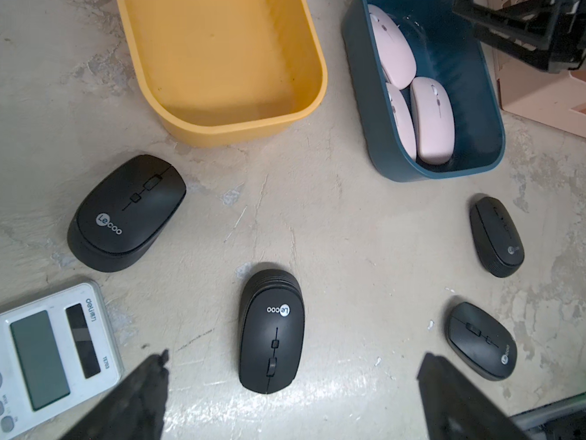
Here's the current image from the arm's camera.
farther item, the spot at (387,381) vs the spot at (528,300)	spot at (528,300)
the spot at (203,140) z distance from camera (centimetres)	25.5
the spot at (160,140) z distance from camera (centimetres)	27.9
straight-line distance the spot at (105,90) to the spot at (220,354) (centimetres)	24.5
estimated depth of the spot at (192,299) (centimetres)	26.9
